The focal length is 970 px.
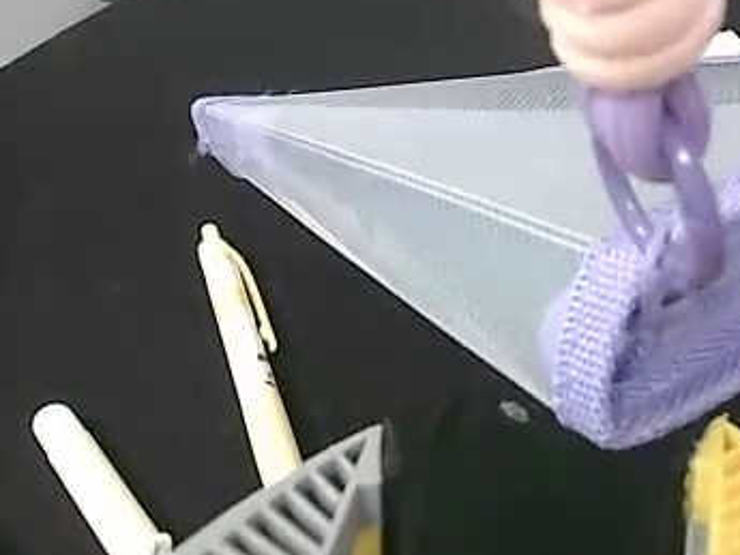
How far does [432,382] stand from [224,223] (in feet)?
0.33

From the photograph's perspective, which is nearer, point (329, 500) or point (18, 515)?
point (329, 500)

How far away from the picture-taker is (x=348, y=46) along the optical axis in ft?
1.23

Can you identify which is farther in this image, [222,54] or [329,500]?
[222,54]

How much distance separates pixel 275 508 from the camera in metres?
0.11

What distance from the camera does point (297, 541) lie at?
100 mm

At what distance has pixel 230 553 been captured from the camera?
9.7 cm

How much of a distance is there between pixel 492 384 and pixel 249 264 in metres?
0.09

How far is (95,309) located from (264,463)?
0.10 meters

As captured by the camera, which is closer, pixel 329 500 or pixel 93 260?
pixel 329 500

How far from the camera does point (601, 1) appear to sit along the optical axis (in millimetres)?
90

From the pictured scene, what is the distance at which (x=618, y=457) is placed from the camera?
0.802ft

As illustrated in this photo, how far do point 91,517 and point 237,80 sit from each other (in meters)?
0.18

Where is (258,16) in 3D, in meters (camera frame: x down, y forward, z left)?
(-0.109, 0.403, 0.047)

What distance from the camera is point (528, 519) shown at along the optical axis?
9.47 inches

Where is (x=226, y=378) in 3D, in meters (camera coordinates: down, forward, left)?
(0.029, 0.291, 0.042)

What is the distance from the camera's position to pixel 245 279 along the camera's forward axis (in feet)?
1.00

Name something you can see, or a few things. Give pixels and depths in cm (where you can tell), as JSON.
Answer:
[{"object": "lilac mesh pouch", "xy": [485, 200]}, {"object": "cream pen", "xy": [252, 350], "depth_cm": 27.6}, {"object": "white pen", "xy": [101, 491], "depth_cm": 25.5}]
